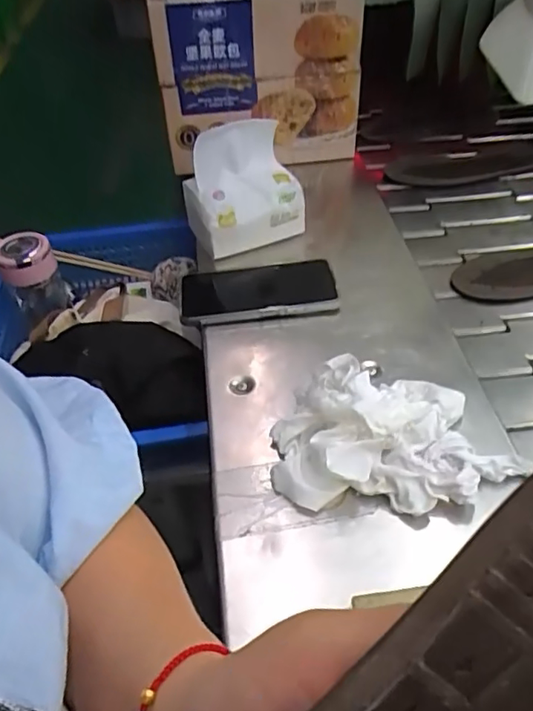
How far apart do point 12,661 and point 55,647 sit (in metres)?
0.020

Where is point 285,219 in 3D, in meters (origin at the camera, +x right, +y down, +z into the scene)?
(0.022, -0.159, 0.652)

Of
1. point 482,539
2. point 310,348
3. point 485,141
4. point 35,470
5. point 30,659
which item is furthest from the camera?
point 485,141

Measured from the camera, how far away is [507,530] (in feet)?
0.366

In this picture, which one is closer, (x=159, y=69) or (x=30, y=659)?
(x=30, y=659)

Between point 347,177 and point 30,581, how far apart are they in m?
0.762

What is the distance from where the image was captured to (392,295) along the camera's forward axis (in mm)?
632

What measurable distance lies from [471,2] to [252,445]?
2.846 feet

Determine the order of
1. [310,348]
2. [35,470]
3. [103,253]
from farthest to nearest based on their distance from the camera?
[103,253], [310,348], [35,470]

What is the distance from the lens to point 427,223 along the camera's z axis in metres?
0.786

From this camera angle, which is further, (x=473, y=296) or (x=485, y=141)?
(x=485, y=141)

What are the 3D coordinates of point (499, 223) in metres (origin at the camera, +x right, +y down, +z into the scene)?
(0.331, -0.188, 0.794)

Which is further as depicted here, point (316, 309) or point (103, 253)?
point (103, 253)

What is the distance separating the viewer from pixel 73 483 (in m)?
0.281

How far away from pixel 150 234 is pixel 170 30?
0.857 ft

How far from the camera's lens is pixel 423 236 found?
2.529 ft

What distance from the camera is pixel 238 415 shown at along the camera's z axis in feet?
1.630

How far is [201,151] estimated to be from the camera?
24.87 inches

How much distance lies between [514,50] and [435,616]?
0.898m

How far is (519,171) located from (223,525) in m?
0.755

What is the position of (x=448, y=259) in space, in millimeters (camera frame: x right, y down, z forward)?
(235, -124, 723)

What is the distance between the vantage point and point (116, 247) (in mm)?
827

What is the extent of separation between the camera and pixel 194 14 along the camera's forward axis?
0.658m
